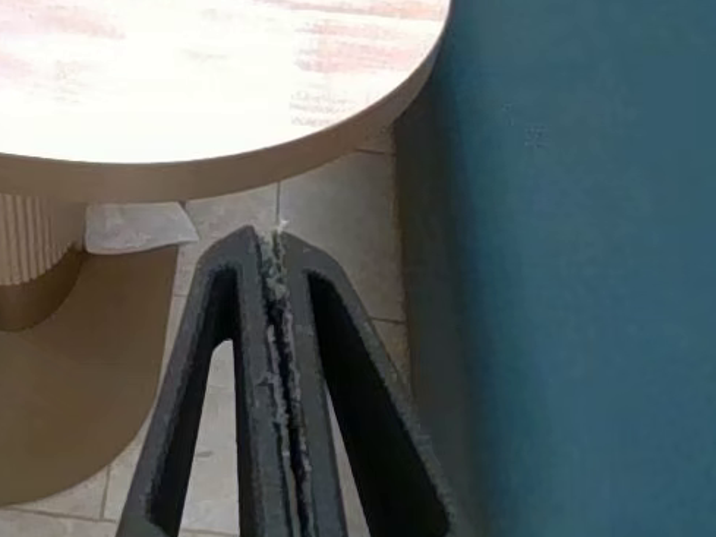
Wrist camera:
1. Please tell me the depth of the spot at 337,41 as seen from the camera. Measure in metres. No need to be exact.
It's 0.40 metres away.
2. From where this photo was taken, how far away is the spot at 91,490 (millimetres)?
Roughly 1028 millimetres.
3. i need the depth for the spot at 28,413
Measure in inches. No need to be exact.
Depth: 42 inches.
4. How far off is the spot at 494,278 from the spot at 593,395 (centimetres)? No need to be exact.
Just about 13 centimetres.
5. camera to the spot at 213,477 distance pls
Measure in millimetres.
The camera is 1078 millimetres from the spot at 213,477.
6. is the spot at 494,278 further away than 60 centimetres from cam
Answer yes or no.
Yes.
